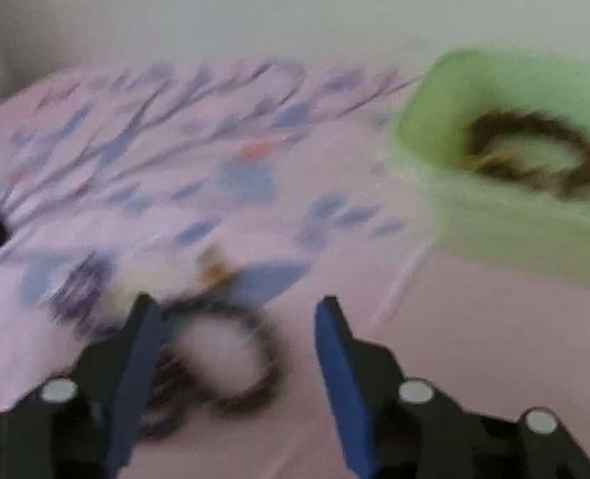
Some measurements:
which is nearer, point column 135, row 326 or point column 133, row 160
point column 135, row 326
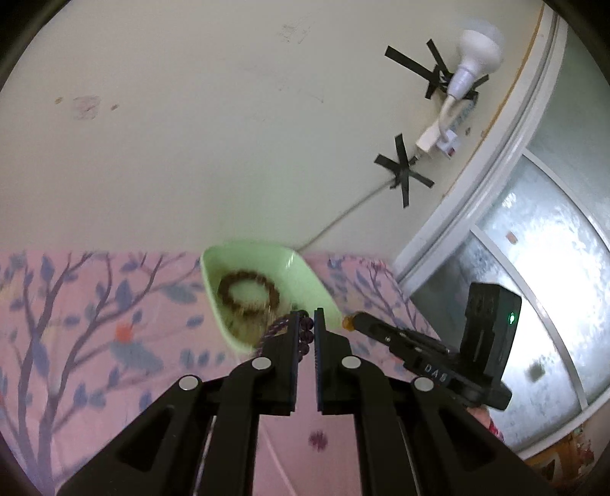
which is nearer, point column 383, row 181 or point column 467, row 335
point column 467, row 335
